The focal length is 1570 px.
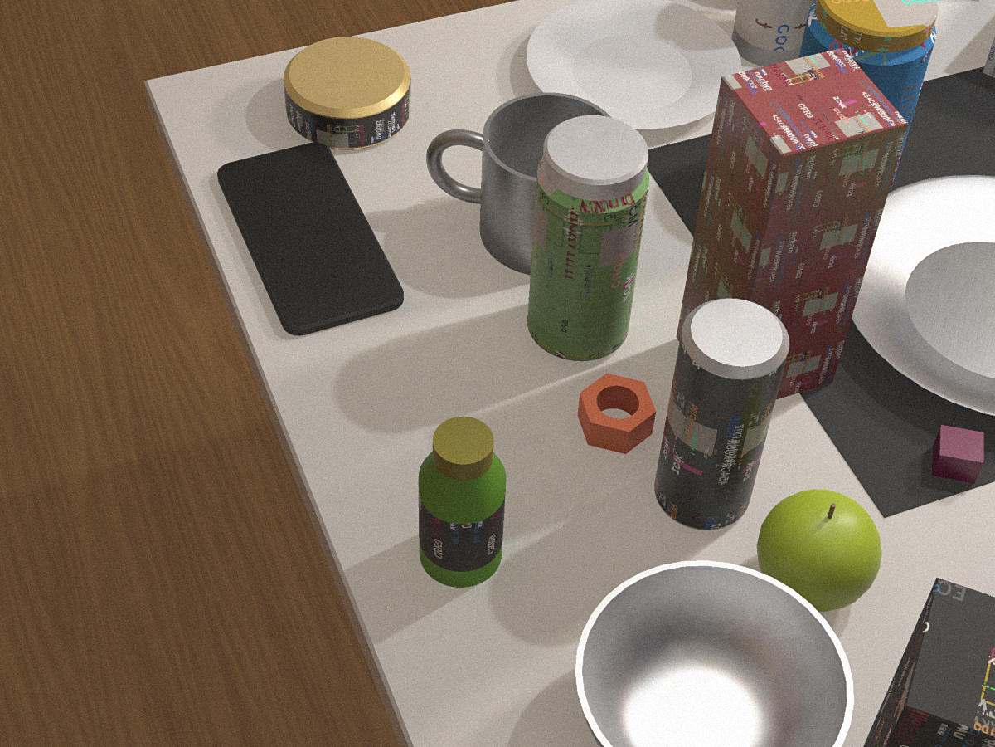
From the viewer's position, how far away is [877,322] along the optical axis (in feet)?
3.084

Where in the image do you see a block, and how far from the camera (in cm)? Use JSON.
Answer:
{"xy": [958, 454], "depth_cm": 87.0}

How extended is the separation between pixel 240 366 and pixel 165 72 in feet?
1.879

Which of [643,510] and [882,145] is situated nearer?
[882,145]

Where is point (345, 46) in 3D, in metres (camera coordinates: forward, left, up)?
(1.068, 0.103, 0.222)

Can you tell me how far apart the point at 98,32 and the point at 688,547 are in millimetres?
1688

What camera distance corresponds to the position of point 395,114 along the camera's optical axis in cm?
104.4

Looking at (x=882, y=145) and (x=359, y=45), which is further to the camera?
(x=359, y=45)

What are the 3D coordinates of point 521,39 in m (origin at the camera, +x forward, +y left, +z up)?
(1.136, -0.018, 0.241)

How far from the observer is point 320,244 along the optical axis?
0.979 m

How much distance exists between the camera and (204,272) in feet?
6.447

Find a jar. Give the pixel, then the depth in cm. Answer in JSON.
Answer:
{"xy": [586, 236], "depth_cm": 84.9}

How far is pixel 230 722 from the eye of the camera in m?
1.558

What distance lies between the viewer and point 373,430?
35.18 inches

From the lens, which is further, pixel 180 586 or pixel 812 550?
pixel 180 586

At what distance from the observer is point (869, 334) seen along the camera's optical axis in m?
0.926

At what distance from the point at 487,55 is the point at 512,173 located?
0.227 m

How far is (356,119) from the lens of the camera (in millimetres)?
1027

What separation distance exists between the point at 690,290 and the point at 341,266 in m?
0.217
